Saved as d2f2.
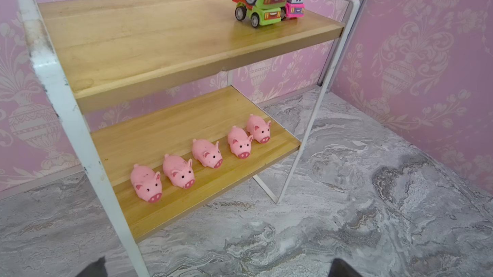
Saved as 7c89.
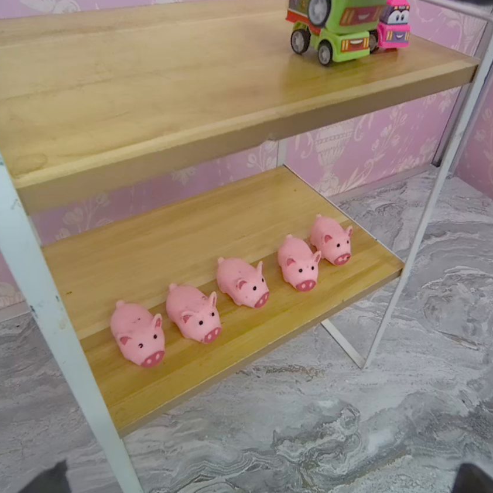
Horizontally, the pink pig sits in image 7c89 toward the left.
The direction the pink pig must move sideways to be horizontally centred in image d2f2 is right.
